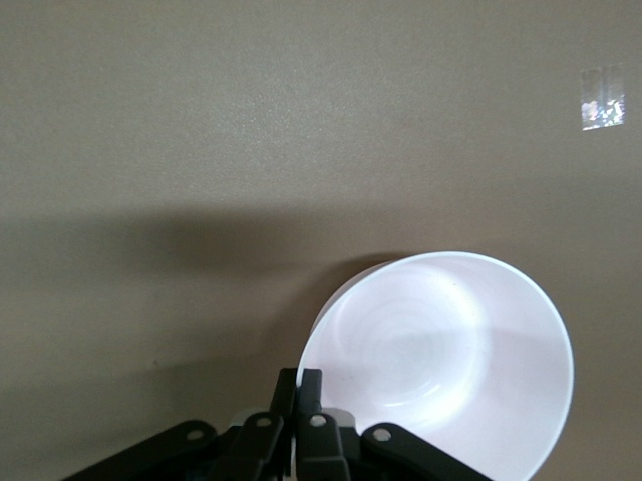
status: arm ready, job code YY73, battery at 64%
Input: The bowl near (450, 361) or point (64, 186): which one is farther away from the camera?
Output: the bowl near (450, 361)
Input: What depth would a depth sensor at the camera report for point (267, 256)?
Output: around 18.2 cm
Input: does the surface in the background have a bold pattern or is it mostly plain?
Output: it's mostly plain, with a slightly grainy sheen and some shadows.
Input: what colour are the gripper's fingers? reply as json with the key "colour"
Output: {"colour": "black"}
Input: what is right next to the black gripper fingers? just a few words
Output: a round white container
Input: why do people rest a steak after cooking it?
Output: resting lets the juices settle back into the meat so fewer run out when you cut it.
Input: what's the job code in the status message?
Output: the job code is YY73.
